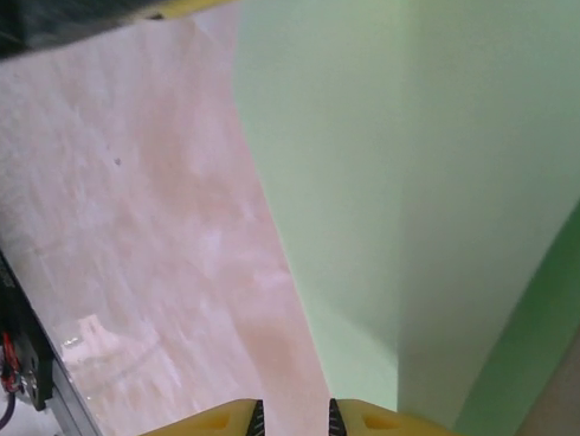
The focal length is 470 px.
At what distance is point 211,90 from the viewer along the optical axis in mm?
140

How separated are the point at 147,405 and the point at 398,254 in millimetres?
167

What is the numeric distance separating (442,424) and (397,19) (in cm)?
8.4

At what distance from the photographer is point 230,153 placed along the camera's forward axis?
0.453 ft

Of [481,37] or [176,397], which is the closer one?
[481,37]

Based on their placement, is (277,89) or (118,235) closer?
(277,89)

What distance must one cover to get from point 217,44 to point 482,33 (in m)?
0.078

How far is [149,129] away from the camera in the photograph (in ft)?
0.561

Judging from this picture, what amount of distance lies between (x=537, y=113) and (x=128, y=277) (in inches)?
6.98

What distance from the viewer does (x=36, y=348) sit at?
1.075 ft

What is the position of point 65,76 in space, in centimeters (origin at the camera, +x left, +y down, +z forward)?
(10.5, -6.6, 22.2)

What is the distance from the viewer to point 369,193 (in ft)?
0.338

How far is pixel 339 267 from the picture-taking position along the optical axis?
4.44 inches

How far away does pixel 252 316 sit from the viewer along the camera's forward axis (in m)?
0.142

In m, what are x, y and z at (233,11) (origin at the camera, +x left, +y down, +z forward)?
(0.015, -0.055, 0.127)

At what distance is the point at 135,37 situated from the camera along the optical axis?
168mm

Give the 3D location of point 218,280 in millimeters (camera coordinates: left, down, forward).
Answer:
(24, 21, 153)

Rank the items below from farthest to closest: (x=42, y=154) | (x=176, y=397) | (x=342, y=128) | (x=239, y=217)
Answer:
(x=42, y=154)
(x=176, y=397)
(x=239, y=217)
(x=342, y=128)

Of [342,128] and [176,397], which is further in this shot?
[176,397]

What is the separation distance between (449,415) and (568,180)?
54 mm

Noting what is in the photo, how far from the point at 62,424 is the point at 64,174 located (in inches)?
7.97

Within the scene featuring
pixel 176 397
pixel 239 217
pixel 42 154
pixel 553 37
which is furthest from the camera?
pixel 42 154

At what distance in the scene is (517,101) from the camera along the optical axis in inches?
3.07
